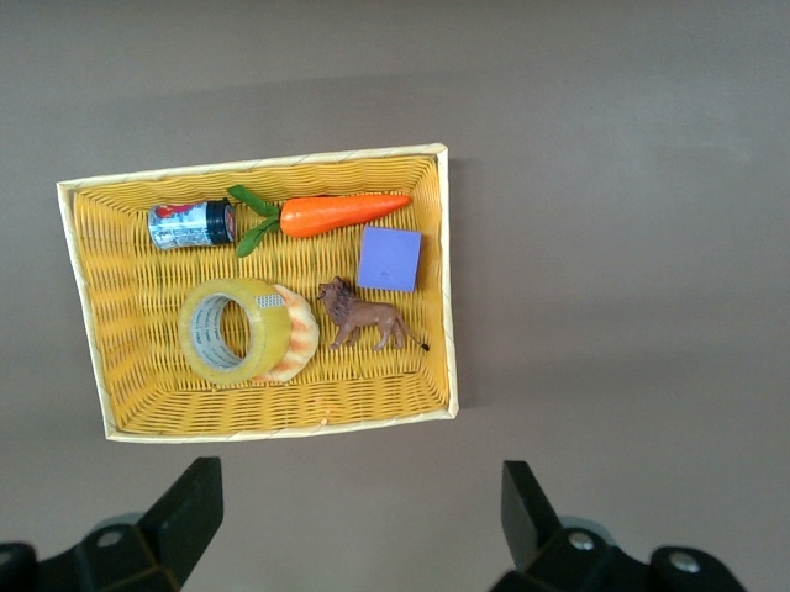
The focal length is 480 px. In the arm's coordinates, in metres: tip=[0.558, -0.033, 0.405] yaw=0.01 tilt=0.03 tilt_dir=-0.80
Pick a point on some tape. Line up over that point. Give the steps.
Tape: at (210, 357)
Where the gripper would land: (378, 304)
Gap right in the image ~ -0.183 m
Gap up in the image ~ -0.050 m
Image right, in the arm's axes = (cos(yaw), sin(yaw)) = (cos(0.01), sin(0.01)) = (1.000, 0.010)
Image up, in the arm's axes = (-sin(yaw), cos(yaw)) = (-0.010, 1.000)
Move = gap right * image right + gap up * image up = -0.183 * (1.000, 0.010) + (-0.050) * (-0.010, 1.000) = (-0.182, -0.052) m
Goal = tip + move = (0.558, -0.033) + (-0.182, -0.052) = (0.376, -0.085) m
Distance to move = sqrt((-0.182)**2 + (-0.052)**2) = 0.189 m
Lined up to begin with (within 0.02 m)? 0.189 >= 0.02, so no
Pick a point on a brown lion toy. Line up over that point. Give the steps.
Brown lion toy: at (352, 313)
Where the gripper would land: (378, 304)
Gap right in the image ~ -0.028 m
Gap up in the image ~ -0.009 m
Image right, in the arm's axes = (cos(yaw), sin(yaw)) = (cos(0.01), sin(0.01)) = (1.000, 0.010)
Image up, in the arm's axes = (-sin(yaw), cos(yaw)) = (-0.010, 1.000)
Move = gap right * image right + gap up * image up = -0.028 * (1.000, 0.010) + (-0.009) * (-0.010, 1.000) = (-0.028, -0.009) m
Goal = tip + move = (0.558, -0.033) + (-0.028, -0.009) = (0.530, -0.042) m
Distance to move = sqrt((-0.028)**2 + (-0.009)**2) = 0.029 m
Lined up to begin with (within 0.02 m)? 0.029 >= 0.02, so no
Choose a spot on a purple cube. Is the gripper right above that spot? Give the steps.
Purple cube: at (390, 252)
Where the gripper would land: (378, 304)
Gap right in the image ~ 0.015 m
Gap up in the image ~ 0.060 m
Image right, in the arm's axes = (cos(yaw), sin(yaw)) = (cos(0.01), sin(0.01)) = (1.000, 0.010)
Image up, in the arm's axes = (-sin(yaw), cos(yaw)) = (-0.010, 1.000)
Move = gap right * image right + gap up * image up = 0.015 * (1.000, 0.010) + 0.060 * (-0.010, 1.000) = (0.014, 0.060) m
Goal = tip + move = (0.558, -0.033) + (0.014, 0.060) = (0.572, 0.027) m
Distance to move = sqrt(0.014**2 + 0.060**2) = 0.062 m
Lined up (within 0.02 m)? 0.062 >= 0.02, so no
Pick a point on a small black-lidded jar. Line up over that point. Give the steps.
Small black-lidded jar: at (206, 222)
Where the gripper would land: (378, 304)
Gap right in the image ~ -0.175 m
Gap up in the image ~ 0.094 m
Image right, in the arm's axes = (cos(yaw), sin(yaw)) = (cos(0.01), sin(0.01)) = (1.000, 0.010)
Image up, in the arm's axes = (-sin(yaw), cos(yaw)) = (-0.010, 1.000)
Move = gap right * image right + gap up * image up = -0.175 * (1.000, 0.010) + 0.094 * (-0.010, 1.000) = (-0.176, 0.092) m
Goal = tip + move = (0.558, -0.033) + (-0.176, 0.092) = (0.382, 0.059) m
Distance to move = sqrt((-0.176)**2 + 0.092**2) = 0.199 m
Lined up to begin with (within 0.02 m)? 0.199 >= 0.02, so no
